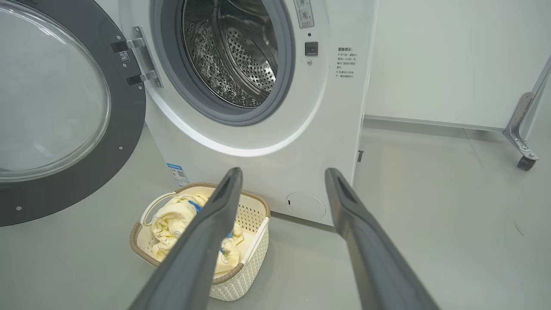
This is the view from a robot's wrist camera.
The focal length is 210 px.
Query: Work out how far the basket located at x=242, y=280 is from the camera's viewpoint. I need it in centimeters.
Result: ~43.0 centimeters
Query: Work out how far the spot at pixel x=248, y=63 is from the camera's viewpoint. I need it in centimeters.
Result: ~72.4 centimeters
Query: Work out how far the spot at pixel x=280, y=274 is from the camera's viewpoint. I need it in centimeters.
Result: ~51.7 centimeters
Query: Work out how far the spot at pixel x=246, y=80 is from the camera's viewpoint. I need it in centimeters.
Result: ~69.0 centimeters
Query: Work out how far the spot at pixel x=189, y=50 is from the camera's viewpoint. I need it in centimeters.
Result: ~54.3 centimeters
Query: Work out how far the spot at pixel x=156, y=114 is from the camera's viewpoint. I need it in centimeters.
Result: ~56.9 centimeters
